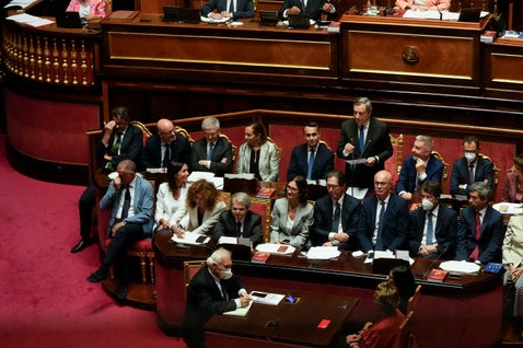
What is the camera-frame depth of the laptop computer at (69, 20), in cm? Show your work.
Opposite edges: (55, 20), (82, 20)
Physical span parallel to the image plane ≈ 23.7 cm
Span in the image = 82 - 55 = 27 px
Focal length ≈ 1320 px
Depth = focal length * physical span / span in the image = 1320 * 23.7 / 27 = 1158.7 cm
